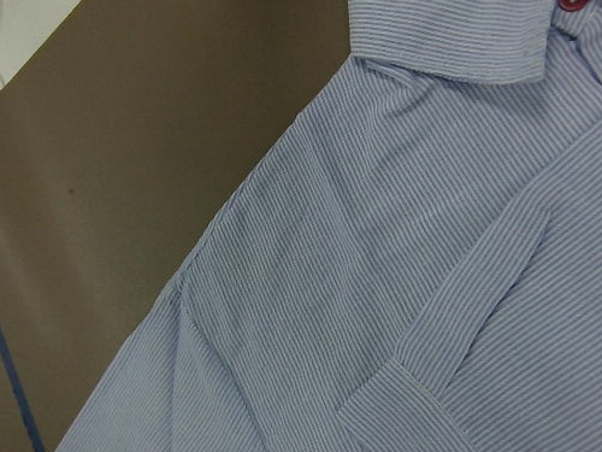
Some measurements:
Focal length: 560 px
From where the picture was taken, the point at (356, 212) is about 30.0 cm away.
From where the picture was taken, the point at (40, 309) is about 41.3 cm away.
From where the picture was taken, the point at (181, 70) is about 36.9 cm away.
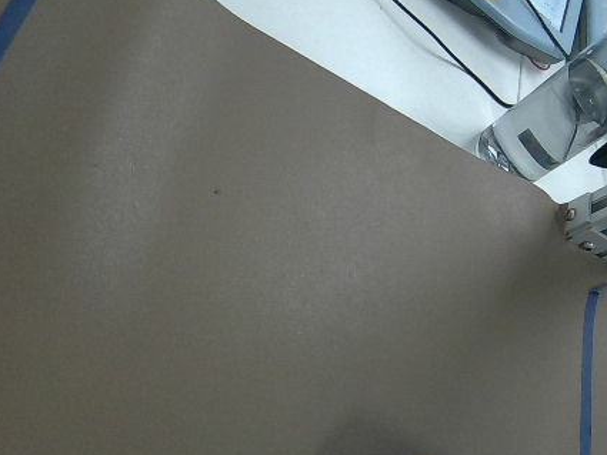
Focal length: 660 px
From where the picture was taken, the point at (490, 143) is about 62.0 cm away.
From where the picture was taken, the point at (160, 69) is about 36.8 cm away.
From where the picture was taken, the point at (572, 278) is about 46.3 cm away.
